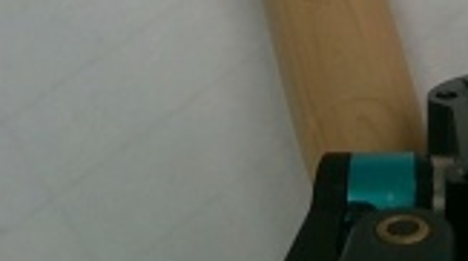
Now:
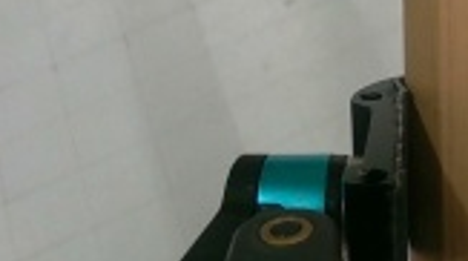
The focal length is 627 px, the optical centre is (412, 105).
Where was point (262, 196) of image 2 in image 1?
on the gripper
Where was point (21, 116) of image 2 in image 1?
out of view
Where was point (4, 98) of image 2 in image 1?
out of view
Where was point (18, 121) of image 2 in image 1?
out of view
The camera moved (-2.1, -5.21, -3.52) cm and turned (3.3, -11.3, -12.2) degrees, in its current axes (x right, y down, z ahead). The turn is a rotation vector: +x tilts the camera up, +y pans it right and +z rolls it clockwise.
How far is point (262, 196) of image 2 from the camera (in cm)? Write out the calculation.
Match in image 1: it moves with the camera, so can't triangulate
Estimated depth ≈ 7.9 cm
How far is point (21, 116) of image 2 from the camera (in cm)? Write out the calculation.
Match in image 1: out of view, so can't triangulate
Estimated depth ≈ 19.5 cm
